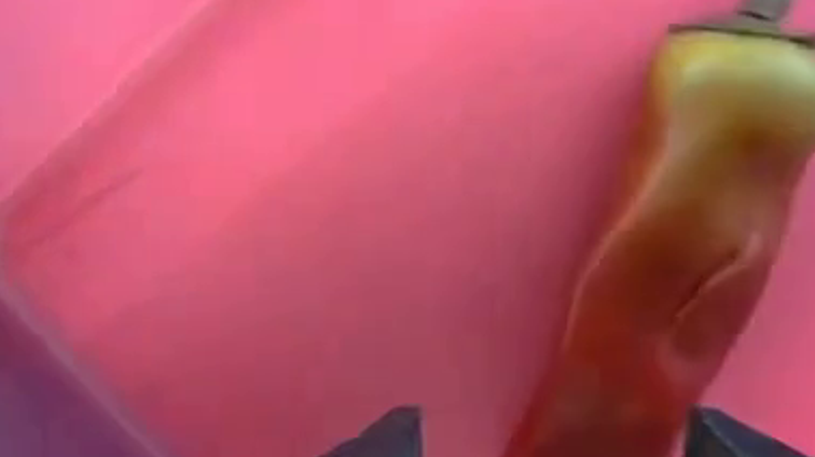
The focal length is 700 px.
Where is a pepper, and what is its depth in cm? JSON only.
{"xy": [742, 111], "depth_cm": 11.5}
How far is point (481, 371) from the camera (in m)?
0.171
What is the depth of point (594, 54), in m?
0.146
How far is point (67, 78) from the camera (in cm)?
15.0
